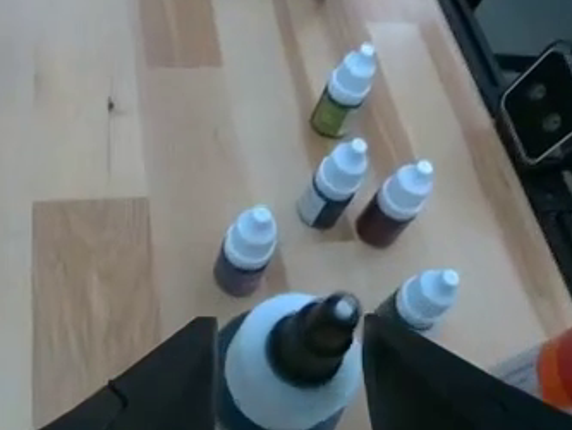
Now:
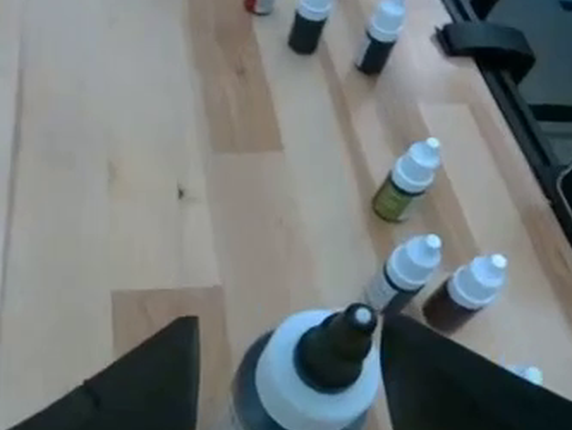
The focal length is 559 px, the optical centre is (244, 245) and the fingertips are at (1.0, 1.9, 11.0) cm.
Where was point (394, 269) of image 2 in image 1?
[321, 177]
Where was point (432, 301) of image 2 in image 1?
[364, 216]
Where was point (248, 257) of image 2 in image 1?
[178, 169]
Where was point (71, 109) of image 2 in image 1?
out of view
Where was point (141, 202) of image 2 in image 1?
[68, 115]
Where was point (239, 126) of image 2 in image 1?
[177, 41]
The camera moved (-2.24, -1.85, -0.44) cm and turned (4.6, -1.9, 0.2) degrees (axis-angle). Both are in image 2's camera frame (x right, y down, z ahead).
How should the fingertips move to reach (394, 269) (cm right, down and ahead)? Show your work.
In image 1: (321, 177)
Lens distortion: small
Corrected for the turn = (321, 177) rotated by (-4.6, 1.9, -0.2) degrees = (339, 222)
Shift in x = 339 - 394 = -55 px
Pixels from centre = 339 - 244 = 95 px
Depth = (focal length · move right - pixels from centre · move ahead) / shift = (559 · (-2.24) - 95 · (-0.44)) / (-55) = (-1252.16 - (-41.8)) / (-55) = -1210.36 / (-55) = 22.0 cm
Right of the camera = (x - centre x) · depth / focal length = (394 - 244) · 22.0 / 559 = 5.9 cm
Down from the camera = (y - centre y) · depth / focal length = (269 - 245) · 22.0 / 559 = 0.9 cm
From the fingertips = (right, down, depth) - fingertips = (5.9, 0.9, 22.0) - (1.0, 1.9, 11.0) = (4.9, -1.0, 11.0) cm
Between the fingers? no
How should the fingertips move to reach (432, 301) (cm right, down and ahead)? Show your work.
In image 1: (364, 216)
Lens distortion: small
Corrected for the turn = (364, 216) rotated by (-4.6, 1.9, -0.2) degrees = (383, 260)
Shift in x = 383 - 432 = -49 px
Pixels from centre = 383 - 244 = 139 px
Depth = (focal length · move right - pixels from centre · move ahead) / shift = (559 · (-2.24) - 139 · (-0.44)) / (-49) = (-1252.16 - (-61.16)) / (-49) = -1191 / (-49) = 24.3 cm
Right of the camera = (x - centre x) · depth / focal length = (432 - 244) · 24.3 / 559 = 8.2 cm
Down from the camera = (y - centre y) · depth / focal length = (301 - 245) · 24.3 / 559 = 2.4 cm
From the fingertips = (right, down, depth) - fingertips = (8.2, 2.4, 24.3) - (1.0, 1.9, 11.0) = (7.2, 0.5, 13.3) cm
Between the fingers? no
